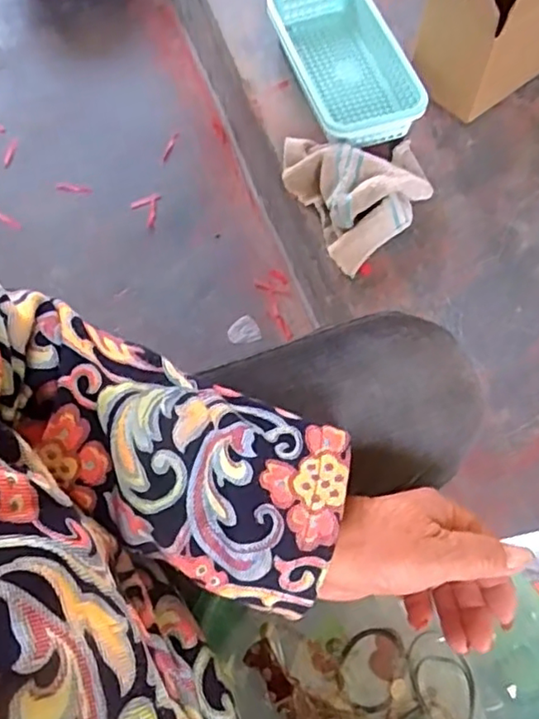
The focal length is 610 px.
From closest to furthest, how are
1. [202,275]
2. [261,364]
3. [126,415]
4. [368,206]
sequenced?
[126,415], [261,364], [368,206], [202,275]

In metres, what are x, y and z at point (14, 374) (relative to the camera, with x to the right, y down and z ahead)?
(-0.125, 0.008, 0.291)

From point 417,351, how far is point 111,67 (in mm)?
972

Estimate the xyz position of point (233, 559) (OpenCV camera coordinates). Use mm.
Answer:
(-19, 103, 312)

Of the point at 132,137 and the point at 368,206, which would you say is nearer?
the point at 368,206

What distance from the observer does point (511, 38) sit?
690 mm

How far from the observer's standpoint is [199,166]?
1004 millimetres

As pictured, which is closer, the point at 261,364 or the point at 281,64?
the point at 261,364

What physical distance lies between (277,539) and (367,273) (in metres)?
0.47

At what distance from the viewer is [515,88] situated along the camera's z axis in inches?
31.61

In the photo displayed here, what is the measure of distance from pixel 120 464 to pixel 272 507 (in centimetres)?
8.0

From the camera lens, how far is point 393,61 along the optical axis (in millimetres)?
792

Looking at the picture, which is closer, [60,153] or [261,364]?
[261,364]

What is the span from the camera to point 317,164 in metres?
0.73

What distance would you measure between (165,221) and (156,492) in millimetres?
739

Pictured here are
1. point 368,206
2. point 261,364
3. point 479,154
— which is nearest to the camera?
point 261,364

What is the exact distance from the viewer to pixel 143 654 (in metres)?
0.21

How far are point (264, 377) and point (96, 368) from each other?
0.392 feet

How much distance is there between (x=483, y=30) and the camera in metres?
0.68

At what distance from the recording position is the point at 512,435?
65.2cm

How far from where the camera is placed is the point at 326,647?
0.44 meters

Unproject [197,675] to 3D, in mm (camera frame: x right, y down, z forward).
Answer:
(-37, 161, 308)

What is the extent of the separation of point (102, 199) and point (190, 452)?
80.0 centimetres
